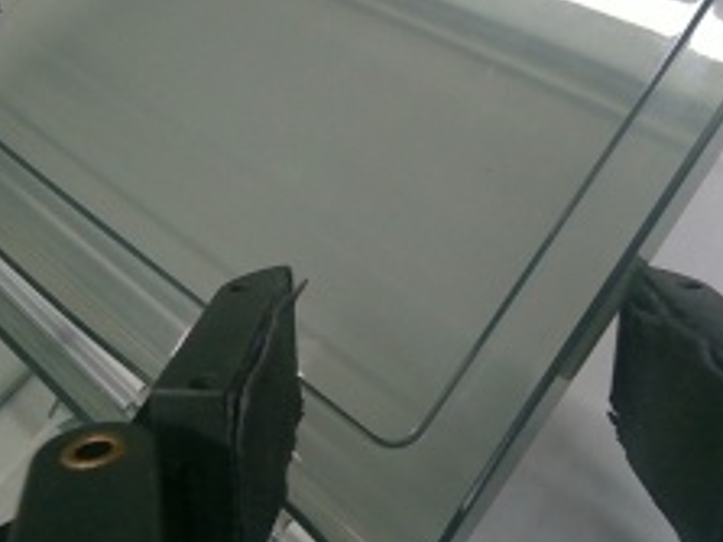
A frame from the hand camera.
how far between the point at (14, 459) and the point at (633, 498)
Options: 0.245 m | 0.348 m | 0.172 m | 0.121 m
0.121 m
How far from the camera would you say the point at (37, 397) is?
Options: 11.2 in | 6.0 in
6.0 in
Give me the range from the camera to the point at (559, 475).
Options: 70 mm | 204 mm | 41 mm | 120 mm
120 mm
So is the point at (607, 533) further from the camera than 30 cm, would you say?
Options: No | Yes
No
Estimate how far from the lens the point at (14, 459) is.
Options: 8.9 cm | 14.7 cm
14.7 cm
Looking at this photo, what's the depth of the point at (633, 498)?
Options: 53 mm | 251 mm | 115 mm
115 mm
